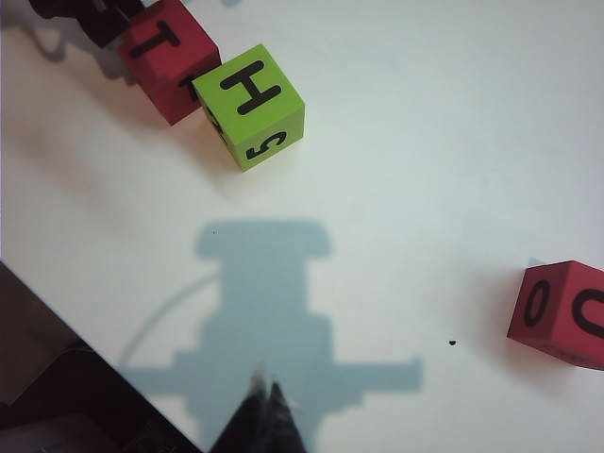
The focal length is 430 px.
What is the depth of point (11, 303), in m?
1.00
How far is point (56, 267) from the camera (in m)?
0.29
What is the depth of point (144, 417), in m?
0.83
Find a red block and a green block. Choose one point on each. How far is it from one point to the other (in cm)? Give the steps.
Red block: at (559, 311), depth: about 24.4 cm
Green block: at (250, 101), depth: about 26.4 cm
Offset across the image: about 21.7 cm
Depth offset = 26.4 - 24.4 = 2.0 cm
Distance = sqrt(offset across the image^2 + depth offset^2) = sqrt(21.7^2 + 2.0^2) = 21.8 cm
